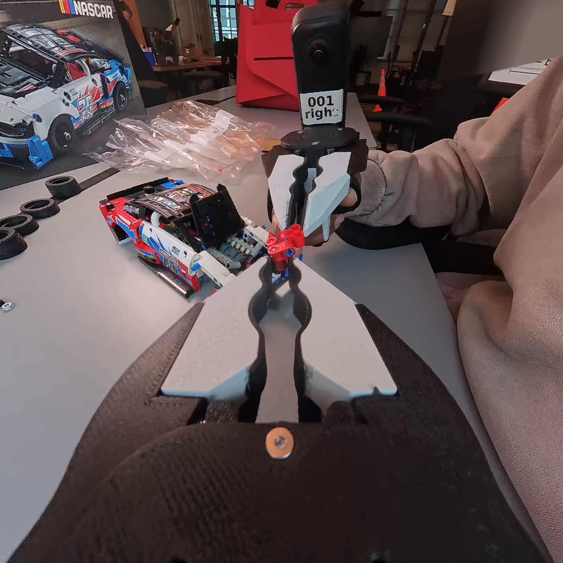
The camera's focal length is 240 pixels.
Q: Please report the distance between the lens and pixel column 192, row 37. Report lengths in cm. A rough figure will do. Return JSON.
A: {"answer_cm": 442}
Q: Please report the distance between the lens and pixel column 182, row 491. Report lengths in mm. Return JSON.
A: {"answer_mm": 43}
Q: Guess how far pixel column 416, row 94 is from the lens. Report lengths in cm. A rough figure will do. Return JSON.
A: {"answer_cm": 360}
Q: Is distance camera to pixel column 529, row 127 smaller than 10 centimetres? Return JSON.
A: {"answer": false}
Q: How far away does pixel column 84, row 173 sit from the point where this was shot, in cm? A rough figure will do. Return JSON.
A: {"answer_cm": 48}
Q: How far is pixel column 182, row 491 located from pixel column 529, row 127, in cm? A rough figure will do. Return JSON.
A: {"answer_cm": 42}
